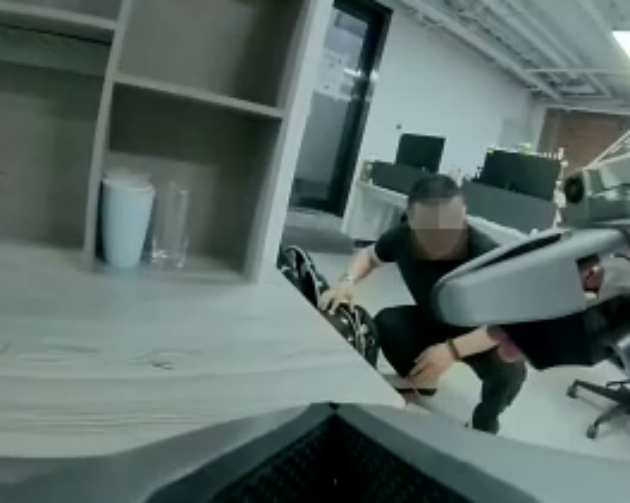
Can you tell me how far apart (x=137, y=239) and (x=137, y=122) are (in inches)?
7.71

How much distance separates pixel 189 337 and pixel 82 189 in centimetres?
34.0

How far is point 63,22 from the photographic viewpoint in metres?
0.37

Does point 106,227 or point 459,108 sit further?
point 459,108

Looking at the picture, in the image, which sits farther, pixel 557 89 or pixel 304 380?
pixel 557 89

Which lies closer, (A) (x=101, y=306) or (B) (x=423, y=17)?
(A) (x=101, y=306)

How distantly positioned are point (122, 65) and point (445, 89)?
4.22m

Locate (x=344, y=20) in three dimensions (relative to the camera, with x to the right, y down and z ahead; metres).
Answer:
(0.289, -2.379, 3.277)

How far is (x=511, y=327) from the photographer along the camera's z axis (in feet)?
0.64

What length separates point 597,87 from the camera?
381.8 cm

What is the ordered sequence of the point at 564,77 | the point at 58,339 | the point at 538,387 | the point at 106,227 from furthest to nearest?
1. the point at 564,77
2. the point at 538,387
3. the point at 106,227
4. the point at 58,339

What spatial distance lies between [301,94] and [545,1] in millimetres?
3493

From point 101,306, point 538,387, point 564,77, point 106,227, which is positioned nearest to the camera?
point 101,306

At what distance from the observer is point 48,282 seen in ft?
1.39

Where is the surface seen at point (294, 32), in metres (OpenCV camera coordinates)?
(-0.035, -0.353, 0.522)

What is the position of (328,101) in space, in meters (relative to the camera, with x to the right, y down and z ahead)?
(0.126, -1.540, 3.495)

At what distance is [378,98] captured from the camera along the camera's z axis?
363.3cm

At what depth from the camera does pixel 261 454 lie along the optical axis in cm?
7.8

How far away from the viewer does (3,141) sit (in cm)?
45.9

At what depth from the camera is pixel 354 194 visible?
387.5 cm

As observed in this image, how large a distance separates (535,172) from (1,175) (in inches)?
105.44

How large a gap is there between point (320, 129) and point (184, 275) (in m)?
3.29

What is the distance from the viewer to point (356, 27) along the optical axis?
3.35 metres
